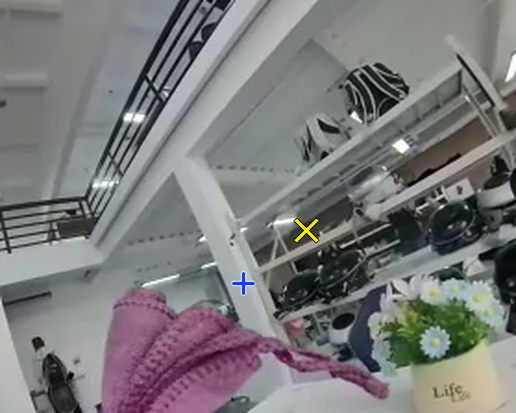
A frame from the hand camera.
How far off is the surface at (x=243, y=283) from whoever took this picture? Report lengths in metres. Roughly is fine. Roughly 2.3 metres.
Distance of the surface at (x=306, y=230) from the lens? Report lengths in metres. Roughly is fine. Roughly 7.9 metres.
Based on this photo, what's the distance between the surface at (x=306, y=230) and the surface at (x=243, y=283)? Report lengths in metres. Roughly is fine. Roughly 5.8 metres.
